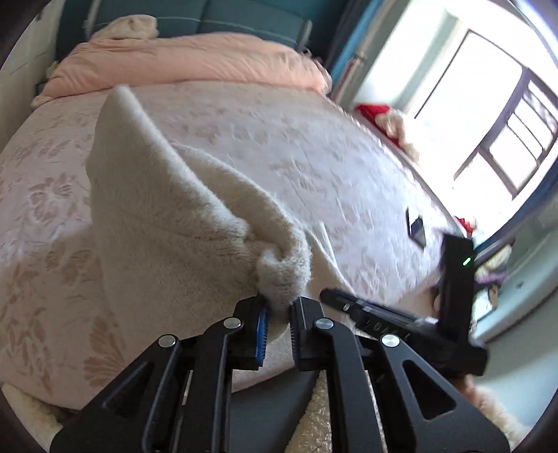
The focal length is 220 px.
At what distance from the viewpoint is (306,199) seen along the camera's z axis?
483 mm

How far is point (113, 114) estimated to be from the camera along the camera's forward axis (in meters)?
0.133

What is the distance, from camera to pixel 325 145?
2.406ft

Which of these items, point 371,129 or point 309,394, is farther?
point 371,129

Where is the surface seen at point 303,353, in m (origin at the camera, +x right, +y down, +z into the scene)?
(0.009, 0.045, 0.067)

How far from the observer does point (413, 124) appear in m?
1.521

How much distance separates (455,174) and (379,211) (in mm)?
2123

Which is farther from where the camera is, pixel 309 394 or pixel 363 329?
pixel 309 394

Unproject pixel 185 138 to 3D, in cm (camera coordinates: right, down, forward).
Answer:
(-23.8, -22.5, 47.9)

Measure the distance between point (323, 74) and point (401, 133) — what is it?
834 millimetres

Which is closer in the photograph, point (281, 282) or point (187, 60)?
point (281, 282)

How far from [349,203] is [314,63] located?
140.8 cm

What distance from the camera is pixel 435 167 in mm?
1567

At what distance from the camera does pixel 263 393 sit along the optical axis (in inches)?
9.25

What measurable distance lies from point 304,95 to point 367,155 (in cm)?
65.6

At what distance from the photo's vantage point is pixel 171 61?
64.6 cm

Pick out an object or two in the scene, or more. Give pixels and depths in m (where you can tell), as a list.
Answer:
- peach duvet (191, 59): 0.706 m
- window (488, 121)
- flowered bedspread (314, 156): 0.643 m
- cream knitted sweater (166, 223)

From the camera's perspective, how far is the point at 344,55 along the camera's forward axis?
149.7 cm
